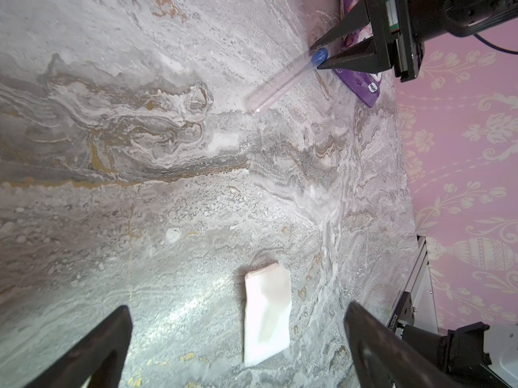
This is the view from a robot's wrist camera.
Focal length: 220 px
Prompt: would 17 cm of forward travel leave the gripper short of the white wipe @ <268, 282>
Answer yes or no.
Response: no

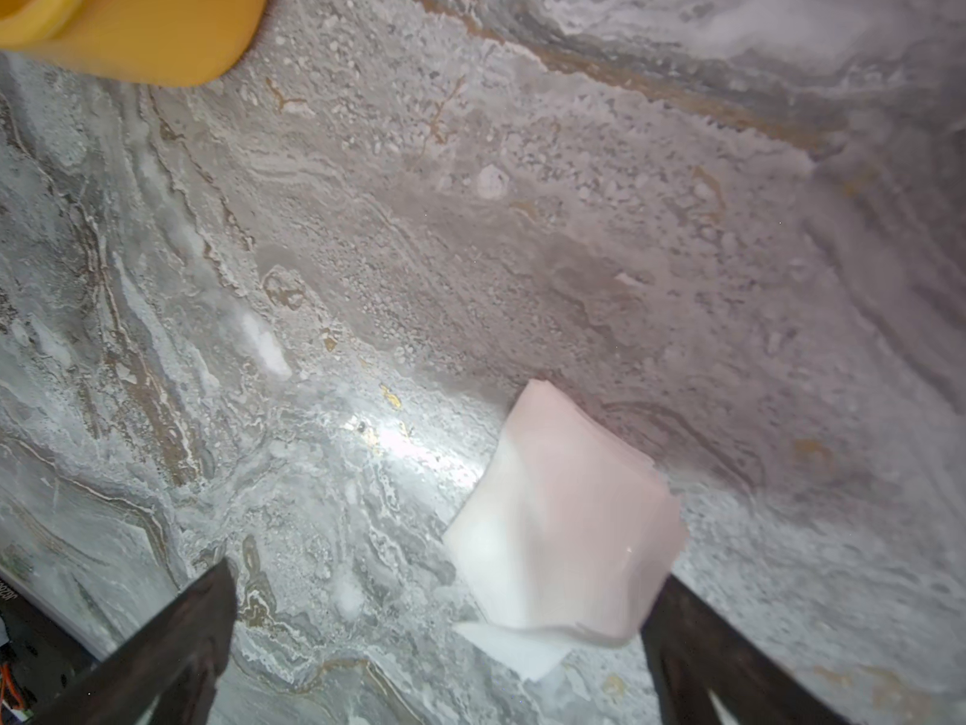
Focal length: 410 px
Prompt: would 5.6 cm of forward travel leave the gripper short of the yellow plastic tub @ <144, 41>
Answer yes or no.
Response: yes

